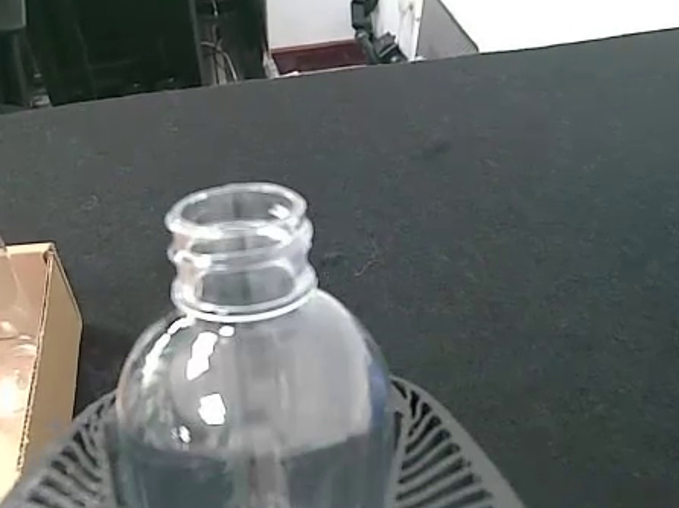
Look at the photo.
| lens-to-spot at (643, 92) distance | 419 millimeters |
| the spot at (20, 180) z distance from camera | 378 millimeters |
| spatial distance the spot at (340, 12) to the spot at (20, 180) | 1397 millimeters |
